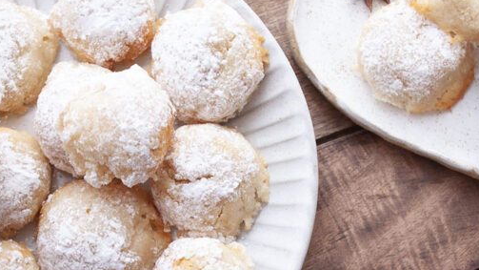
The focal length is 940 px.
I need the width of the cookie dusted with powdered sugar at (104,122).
5.6 centimetres

